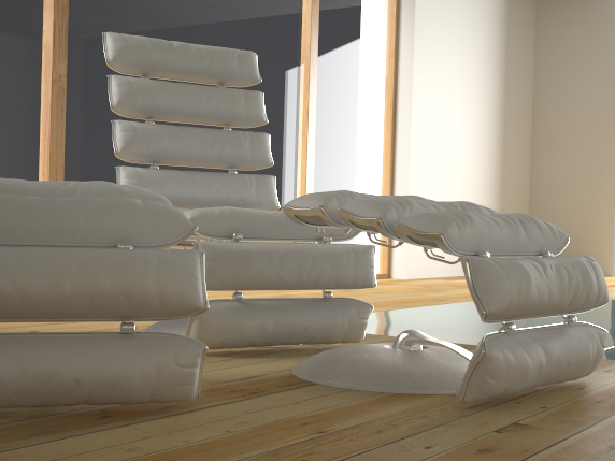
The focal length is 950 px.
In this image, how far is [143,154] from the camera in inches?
121

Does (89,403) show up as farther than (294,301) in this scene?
No

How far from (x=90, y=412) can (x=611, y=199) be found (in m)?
6.62

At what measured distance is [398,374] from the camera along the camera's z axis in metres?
2.08

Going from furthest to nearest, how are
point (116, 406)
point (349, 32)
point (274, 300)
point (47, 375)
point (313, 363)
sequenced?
point (349, 32) → point (274, 300) → point (313, 363) → point (116, 406) → point (47, 375)

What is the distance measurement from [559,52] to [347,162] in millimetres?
2887

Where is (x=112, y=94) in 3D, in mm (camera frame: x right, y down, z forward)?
(-628, -440, 3102)

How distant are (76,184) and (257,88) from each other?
3208 mm

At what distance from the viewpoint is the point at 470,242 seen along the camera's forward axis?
1.98m

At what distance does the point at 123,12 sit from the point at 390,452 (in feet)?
11.1

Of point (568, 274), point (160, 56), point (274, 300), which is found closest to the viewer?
point (568, 274)

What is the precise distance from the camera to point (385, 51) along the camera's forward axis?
250 inches

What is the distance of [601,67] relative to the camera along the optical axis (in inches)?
305

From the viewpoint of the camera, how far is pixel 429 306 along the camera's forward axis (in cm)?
425

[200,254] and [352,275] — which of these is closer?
[200,254]

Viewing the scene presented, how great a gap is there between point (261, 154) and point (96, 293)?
1.64 metres

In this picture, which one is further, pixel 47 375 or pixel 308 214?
pixel 308 214

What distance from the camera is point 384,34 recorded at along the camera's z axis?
20.8 ft

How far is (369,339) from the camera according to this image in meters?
2.99

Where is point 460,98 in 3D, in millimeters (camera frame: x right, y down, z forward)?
(1124, -969, 6961)

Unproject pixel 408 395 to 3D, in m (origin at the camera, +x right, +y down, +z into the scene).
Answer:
(0.21, 0.35, 2.00)

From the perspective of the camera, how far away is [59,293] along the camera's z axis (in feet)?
5.48

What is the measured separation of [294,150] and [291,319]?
3031 mm
